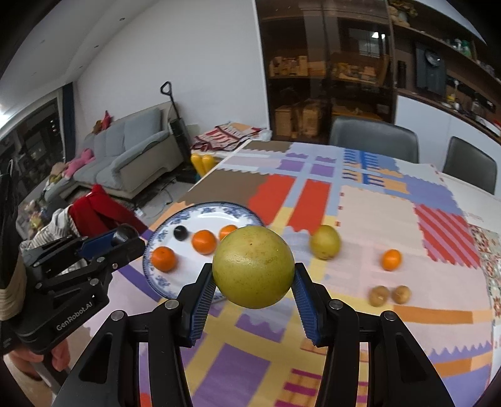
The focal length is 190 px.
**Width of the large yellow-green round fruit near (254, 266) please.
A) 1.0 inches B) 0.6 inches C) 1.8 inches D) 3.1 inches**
C

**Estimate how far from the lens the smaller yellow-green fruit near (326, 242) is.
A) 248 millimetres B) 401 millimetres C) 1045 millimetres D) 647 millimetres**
A

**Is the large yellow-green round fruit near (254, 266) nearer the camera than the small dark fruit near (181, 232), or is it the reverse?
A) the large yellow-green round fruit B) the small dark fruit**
A

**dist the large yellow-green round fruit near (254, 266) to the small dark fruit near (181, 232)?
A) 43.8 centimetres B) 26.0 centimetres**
B

